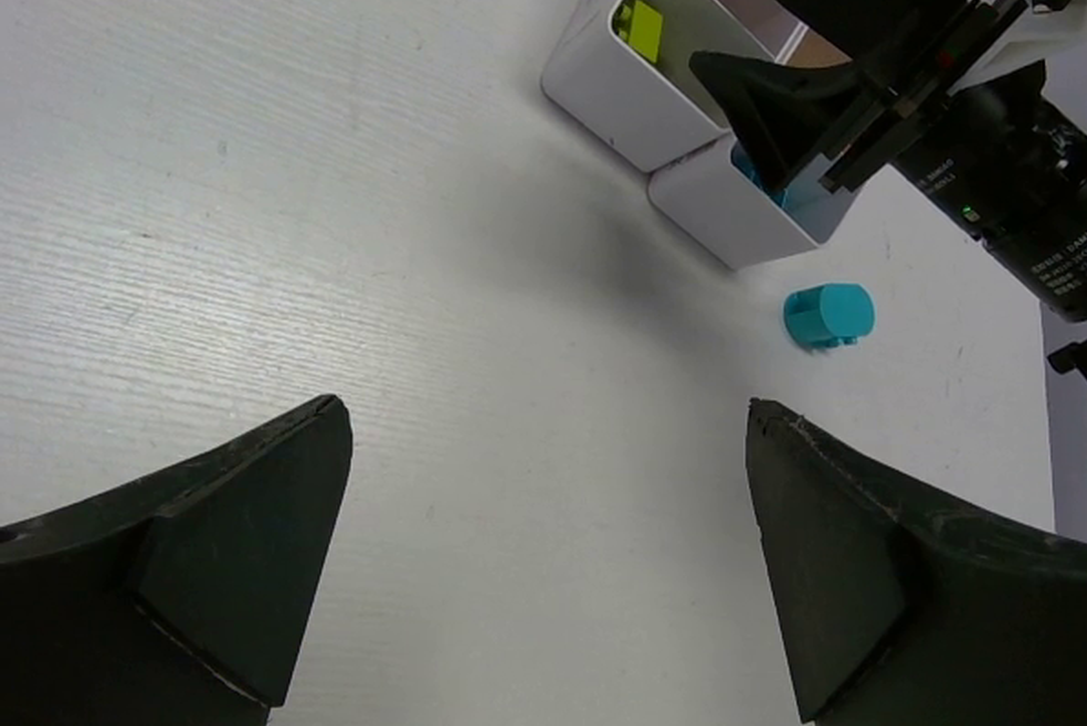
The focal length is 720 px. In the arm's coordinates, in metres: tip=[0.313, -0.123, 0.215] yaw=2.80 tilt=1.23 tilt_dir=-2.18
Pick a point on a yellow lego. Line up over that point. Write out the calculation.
Yellow lego: pixel (634, 24)
Where the gripper would land: (284, 467)
Gap right in the picture ≈ 0.134 m
Gap up in the picture ≈ 0.231 m
Picture right, in the arm's axes = (cos(yaw), sin(yaw)) = (cos(2.80), sin(2.80)) = (-0.942, 0.335)
Picture up, in the arm's axes = (-sin(yaw), cos(yaw)) = (-0.335, -0.942)
Move = gap right * picture right + gap up * picture up = 0.134 * (-0.942, 0.335) + 0.231 * (-0.335, -0.942) = (-0.204, -0.173) m
Goal = tip + move = (0.313, -0.123) + (-0.204, -0.173) = (0.109, -0.296) m
Distance to move = sqrt((-0.204)^2 + (-0.173)^2) = 0.267 m
Lined up to begin with (within 0.02 m)? 0.267 >= 0.02, so no
